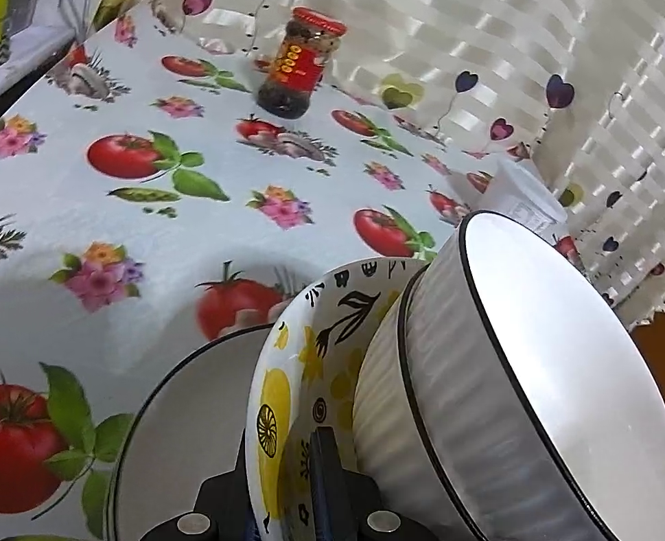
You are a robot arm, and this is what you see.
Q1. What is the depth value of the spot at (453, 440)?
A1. About 7.7 centimeters.

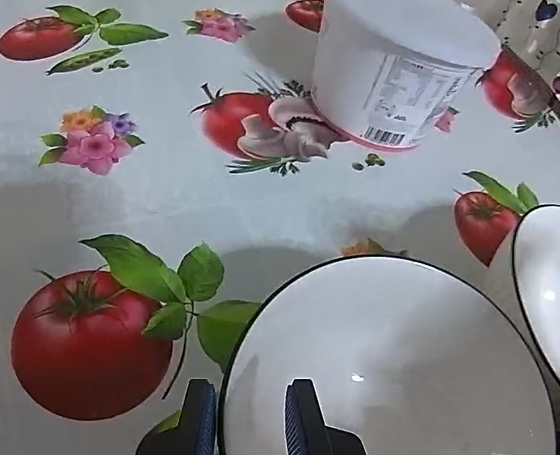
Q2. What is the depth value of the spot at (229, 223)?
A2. About 23.1 centimeters.

